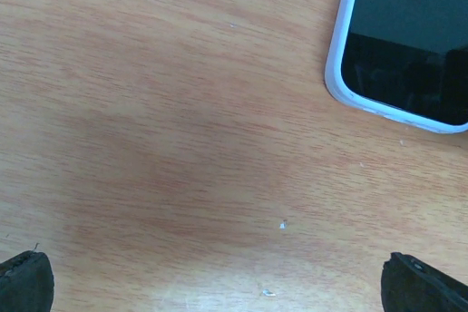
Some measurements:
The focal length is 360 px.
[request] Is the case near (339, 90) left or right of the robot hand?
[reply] Right
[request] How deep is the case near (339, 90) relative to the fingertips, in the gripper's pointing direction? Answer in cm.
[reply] 8.0 centimetres
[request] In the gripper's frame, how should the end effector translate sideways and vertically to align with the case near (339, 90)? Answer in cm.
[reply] 5.3 centimetres right / 2.8 centimetres up
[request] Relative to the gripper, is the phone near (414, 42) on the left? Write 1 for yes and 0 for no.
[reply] 0
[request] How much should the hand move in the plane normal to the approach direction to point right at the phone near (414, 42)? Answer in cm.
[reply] 8.9 centimetres right / 4.6 centimetres up
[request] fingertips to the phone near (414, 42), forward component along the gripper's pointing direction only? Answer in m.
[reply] 0.096 metres
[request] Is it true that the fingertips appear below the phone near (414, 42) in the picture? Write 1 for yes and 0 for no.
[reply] 1
